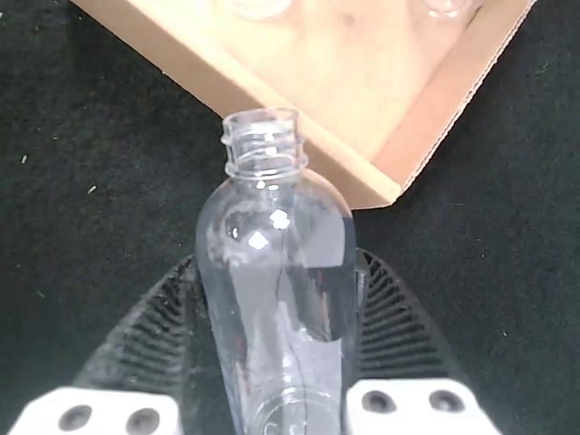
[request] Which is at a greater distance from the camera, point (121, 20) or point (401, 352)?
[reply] Point (121, 20).
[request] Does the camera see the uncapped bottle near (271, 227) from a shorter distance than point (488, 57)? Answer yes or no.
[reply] Yes.
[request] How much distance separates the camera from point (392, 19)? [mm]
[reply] 202 millimetres.
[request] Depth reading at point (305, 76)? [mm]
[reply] 190 millimetres.
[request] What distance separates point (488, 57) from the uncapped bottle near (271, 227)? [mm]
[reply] 115 millimetres.
